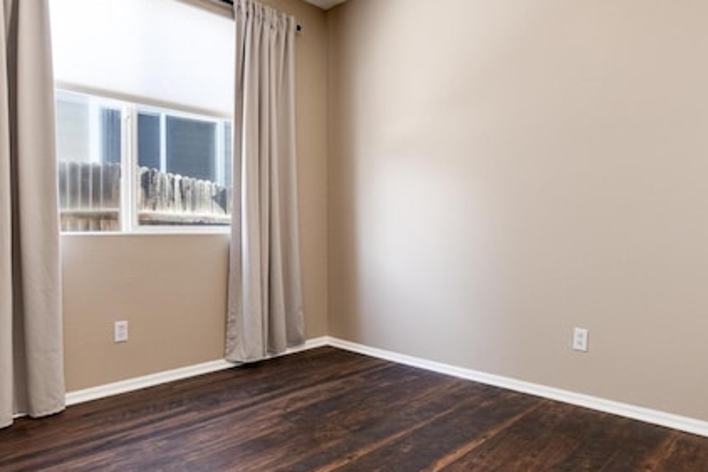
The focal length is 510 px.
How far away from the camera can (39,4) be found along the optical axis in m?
2.56

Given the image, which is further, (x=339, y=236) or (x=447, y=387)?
(x=339, y=236)

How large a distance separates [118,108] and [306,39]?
156 cm

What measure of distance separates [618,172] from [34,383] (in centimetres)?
307

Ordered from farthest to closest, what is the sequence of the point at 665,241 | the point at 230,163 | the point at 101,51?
1. the point at 230,163
2. the point at 101,51
3. the point at 665,241

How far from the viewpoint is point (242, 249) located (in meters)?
3.44

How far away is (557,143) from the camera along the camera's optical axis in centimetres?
270

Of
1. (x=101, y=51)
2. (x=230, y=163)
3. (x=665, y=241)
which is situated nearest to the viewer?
(x=665, y=241)

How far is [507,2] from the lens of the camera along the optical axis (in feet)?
9.50

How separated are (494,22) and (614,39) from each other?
0.73m

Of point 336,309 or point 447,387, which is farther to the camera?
point 336,309

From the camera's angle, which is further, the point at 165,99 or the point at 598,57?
the point at 165,99

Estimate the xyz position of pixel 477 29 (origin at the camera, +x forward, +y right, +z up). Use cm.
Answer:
(304, 76, 126)

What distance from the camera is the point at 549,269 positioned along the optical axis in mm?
2746

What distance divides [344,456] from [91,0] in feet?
8.90

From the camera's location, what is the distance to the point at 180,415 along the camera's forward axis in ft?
8.48

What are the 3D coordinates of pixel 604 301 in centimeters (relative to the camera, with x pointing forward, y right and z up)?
(254, 129, -34)

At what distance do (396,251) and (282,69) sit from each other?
1551mm

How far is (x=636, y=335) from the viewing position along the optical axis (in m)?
2.44

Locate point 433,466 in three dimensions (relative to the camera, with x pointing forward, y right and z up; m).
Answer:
(2.00, 0.32, -0.91)

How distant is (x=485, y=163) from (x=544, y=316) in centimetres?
95

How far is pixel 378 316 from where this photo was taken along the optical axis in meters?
3.70

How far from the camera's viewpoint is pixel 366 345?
3.79 m
